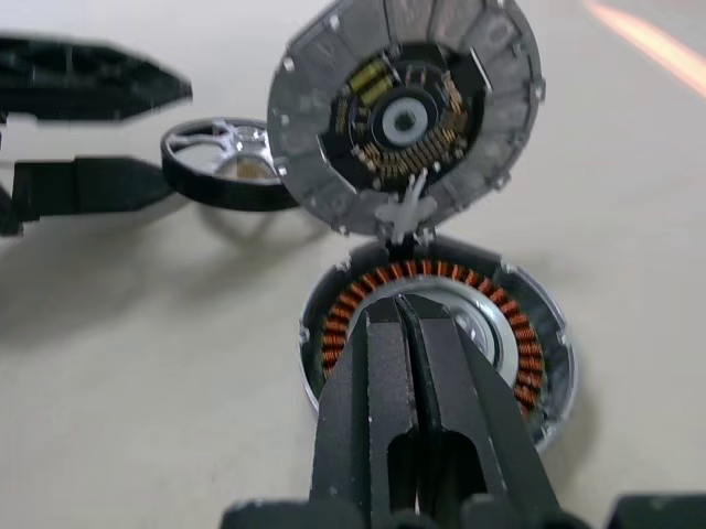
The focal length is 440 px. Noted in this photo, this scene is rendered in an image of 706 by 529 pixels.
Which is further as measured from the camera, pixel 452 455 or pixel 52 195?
pixel 52 195

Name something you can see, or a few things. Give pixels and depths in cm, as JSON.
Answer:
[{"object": "housing", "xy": [530, 342], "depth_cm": 15.2}, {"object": "lid", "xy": [408, 110], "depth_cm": 14.1}]

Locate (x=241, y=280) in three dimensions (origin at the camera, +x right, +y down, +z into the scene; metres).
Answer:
(-0.048, 0.007, 0.202)

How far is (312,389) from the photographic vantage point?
0.459 feet

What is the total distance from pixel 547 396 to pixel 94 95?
0.179 meters

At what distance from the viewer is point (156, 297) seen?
196 millimetres

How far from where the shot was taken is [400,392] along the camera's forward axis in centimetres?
6.7

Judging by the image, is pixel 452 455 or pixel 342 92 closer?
pixel 452 455

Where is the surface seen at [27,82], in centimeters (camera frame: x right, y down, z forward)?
(-10.3, -6.0, 14.0)

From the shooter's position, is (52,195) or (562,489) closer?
(562,489)

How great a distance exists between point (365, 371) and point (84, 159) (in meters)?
0.201

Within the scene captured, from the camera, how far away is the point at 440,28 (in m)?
0.123

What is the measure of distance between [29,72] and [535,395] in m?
0.196

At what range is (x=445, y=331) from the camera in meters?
0.078

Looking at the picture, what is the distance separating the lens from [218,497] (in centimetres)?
14.1

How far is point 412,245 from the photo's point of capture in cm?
17.1

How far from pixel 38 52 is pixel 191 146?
74mm

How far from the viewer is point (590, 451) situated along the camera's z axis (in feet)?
0.490
